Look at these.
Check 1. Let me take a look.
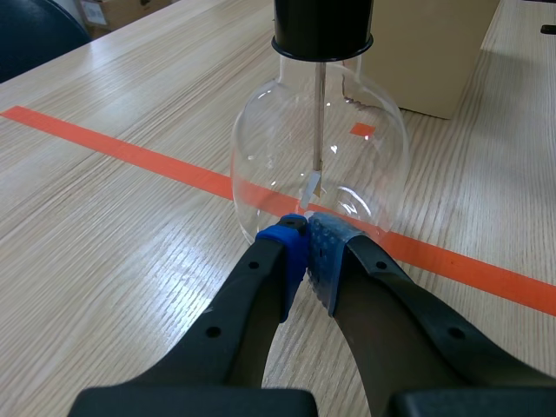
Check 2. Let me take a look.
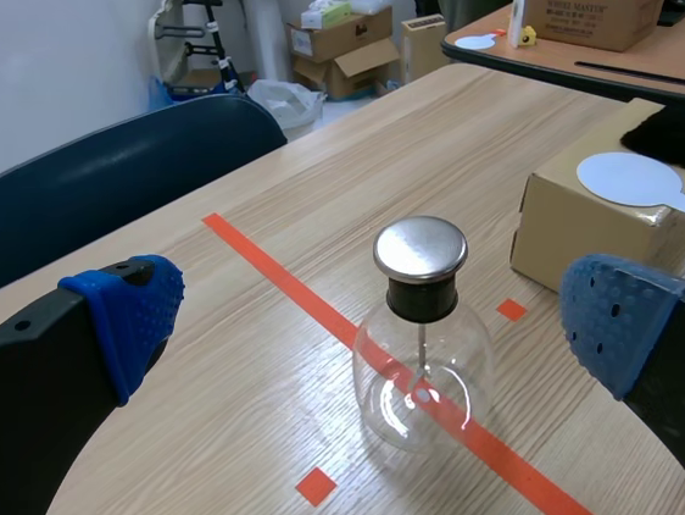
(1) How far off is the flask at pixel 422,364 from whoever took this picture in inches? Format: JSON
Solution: {"answer_in": 11.0}
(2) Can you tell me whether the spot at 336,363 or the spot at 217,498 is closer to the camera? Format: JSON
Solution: {"answer": "spot at 217,498"}
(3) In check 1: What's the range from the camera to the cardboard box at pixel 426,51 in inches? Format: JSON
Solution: {"answer_in": 10.5}
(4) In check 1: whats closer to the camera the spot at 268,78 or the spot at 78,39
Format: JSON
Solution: {"answer": "spot at 268,78"}
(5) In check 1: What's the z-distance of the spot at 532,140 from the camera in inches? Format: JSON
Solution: {"answer_in": 10.8}
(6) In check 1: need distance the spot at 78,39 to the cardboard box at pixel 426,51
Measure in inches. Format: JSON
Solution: {"answer_in": 16.9}
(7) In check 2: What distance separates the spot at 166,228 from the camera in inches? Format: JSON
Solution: {"answer_in": 21.2}
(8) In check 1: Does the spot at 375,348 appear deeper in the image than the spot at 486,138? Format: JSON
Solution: {"answer": false}
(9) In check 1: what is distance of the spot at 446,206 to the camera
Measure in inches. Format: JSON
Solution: {"answer_in": 9.0}
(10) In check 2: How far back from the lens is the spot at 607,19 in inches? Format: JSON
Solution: {"answer_in": 29.9}
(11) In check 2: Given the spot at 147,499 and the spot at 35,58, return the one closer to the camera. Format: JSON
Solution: {"answer": "spot at 147,499"}
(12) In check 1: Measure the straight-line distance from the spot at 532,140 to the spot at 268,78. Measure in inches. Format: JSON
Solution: {"answer_in": 9.7}
